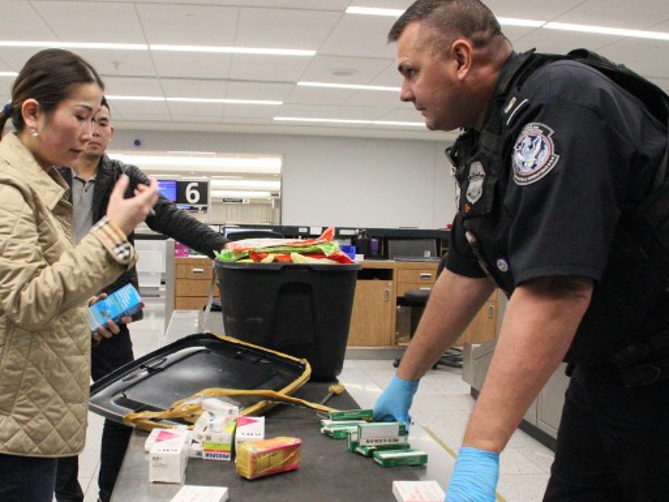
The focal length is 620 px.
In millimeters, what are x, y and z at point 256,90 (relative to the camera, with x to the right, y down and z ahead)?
(-1027, -2096, 7995)

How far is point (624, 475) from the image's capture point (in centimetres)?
107

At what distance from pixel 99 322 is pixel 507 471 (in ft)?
6.92

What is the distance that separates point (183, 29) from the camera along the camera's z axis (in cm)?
557

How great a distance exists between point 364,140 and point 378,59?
17.1 feet

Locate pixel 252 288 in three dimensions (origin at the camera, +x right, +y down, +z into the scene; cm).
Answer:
(-21, 10, 157)

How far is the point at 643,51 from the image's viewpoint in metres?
6.18

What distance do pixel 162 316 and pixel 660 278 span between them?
7134 mm

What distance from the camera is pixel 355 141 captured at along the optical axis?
1170 cm

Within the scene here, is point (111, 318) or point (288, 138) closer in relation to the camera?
point (111, 318)

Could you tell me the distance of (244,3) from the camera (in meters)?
4.91

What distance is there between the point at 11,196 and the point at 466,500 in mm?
886

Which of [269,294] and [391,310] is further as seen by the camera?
[391,310]

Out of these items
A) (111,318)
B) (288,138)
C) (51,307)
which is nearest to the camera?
(51,307)

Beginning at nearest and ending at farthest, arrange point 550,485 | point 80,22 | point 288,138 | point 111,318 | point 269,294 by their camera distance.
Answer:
1. point 550,485
2. point 269,294
3. point 111,318
4. point 80,22
5. point 288,138

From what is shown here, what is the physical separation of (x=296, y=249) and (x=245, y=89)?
670cm

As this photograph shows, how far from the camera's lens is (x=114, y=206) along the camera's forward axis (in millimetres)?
1135

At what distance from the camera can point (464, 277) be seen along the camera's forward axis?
54.5 inches

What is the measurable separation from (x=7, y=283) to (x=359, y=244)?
4719mm

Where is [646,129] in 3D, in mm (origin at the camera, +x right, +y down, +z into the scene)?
(464, -181, 955)

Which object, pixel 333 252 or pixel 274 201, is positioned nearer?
pixel 333 252

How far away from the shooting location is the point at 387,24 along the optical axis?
5.39 metres

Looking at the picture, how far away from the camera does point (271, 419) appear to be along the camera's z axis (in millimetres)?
1278
